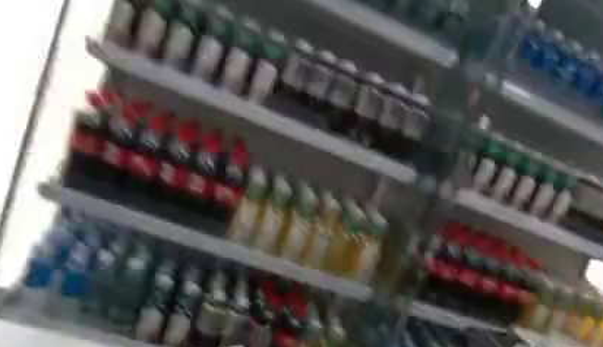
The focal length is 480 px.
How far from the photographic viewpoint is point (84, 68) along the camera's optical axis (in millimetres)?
1620

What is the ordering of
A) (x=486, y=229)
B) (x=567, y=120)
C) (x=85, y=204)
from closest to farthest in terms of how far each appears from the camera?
(x=85, y=204) < (x=567, y=120) < (x=486, y=229)

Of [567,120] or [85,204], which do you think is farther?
[567,120]

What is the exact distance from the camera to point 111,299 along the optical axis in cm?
125.2

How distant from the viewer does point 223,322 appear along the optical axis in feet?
4.233

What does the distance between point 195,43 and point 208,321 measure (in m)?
0.720

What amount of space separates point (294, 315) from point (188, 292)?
295mm

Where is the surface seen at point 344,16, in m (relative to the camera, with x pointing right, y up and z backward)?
(0.119, 0.416, -1.328)

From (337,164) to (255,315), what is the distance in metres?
0.591

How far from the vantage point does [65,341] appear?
504mm

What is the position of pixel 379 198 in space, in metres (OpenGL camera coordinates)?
(0.276, -0.088, -1.677)

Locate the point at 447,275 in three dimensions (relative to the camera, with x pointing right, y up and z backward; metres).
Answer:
(0.434, -0.304, -1.385)

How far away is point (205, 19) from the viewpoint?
1.276 metres

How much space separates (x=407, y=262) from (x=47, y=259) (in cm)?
90.9

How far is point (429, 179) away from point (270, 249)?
0.469 meters

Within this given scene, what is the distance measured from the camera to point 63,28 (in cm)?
109.7

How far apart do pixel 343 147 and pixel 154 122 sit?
19.51 inches

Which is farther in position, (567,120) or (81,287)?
(567,120)

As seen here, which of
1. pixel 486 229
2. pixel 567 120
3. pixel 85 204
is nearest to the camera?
pixel 85 204

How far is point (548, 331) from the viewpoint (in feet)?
4.779

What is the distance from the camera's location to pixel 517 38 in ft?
3.995

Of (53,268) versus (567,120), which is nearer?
(53,268)

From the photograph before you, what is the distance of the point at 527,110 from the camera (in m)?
1.398
